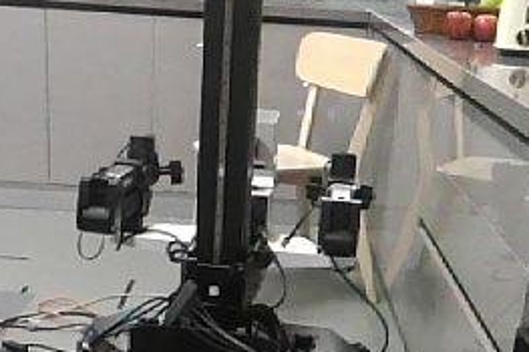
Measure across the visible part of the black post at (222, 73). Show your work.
Real span: about 10.7 cm
Edges: (203, 72), (256, 75)
Span in the image = sqrt((256 - 203)^2 + (75 - 72)^2) = 53 px
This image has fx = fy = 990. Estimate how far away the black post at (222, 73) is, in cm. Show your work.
Distance from the camera = focal length * real span / span in the image = 990 * 10.7 / 53 = 199.9 cm
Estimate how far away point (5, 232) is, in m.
3.690
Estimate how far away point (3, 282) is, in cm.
316.5
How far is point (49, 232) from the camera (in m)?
3.726
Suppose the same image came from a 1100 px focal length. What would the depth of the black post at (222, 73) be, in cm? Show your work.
Distance from the camera = focal length * real span / span in the image = 1100 * 10.7 / 53 = 222.1 cm
